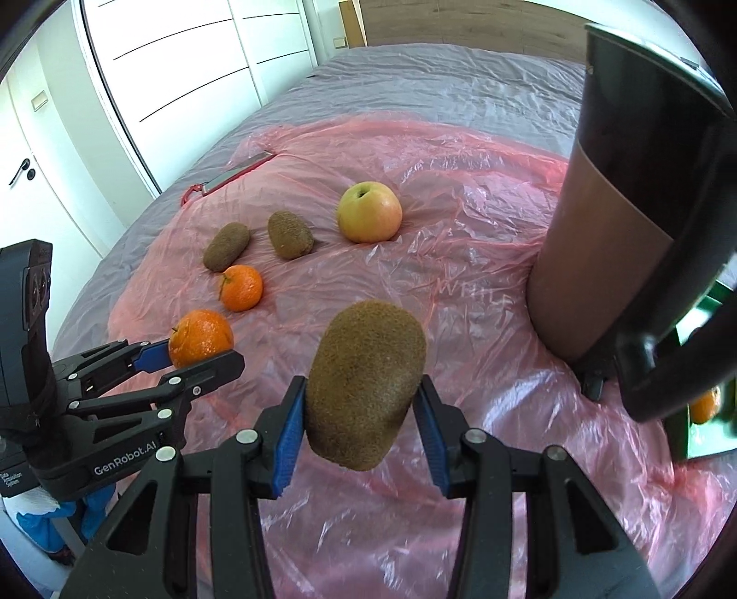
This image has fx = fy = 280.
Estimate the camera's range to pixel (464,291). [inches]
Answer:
Close to 9.0 inches.
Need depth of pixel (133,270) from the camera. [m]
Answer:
Somewhere near 0.371 metres.
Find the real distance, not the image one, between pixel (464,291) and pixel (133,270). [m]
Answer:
About 0.500 metres, straight-line.
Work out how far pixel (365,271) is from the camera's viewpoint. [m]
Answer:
Close to 0.257 metres.
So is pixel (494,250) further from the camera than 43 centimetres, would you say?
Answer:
No
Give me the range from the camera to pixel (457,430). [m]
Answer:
Roughly 0.079 metres from the viewpoint.
